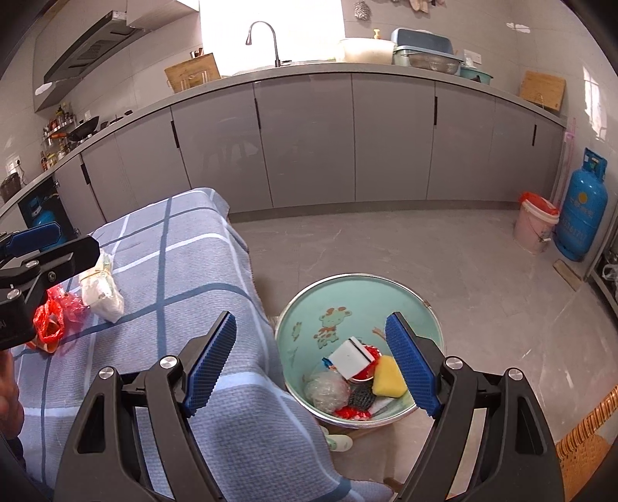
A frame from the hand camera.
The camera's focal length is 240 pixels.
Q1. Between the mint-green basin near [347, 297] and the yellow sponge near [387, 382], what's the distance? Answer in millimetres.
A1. 153 millimetres.

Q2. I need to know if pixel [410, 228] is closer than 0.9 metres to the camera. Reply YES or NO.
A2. NO.

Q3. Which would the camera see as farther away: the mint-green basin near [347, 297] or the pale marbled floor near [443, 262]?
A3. The pale marbled floor.

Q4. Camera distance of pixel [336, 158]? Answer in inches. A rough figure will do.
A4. 41 inches.

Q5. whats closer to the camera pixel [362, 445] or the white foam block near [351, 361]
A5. The white foam block near [351, 361].

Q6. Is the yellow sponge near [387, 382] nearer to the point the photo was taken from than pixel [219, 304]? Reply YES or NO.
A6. NO.

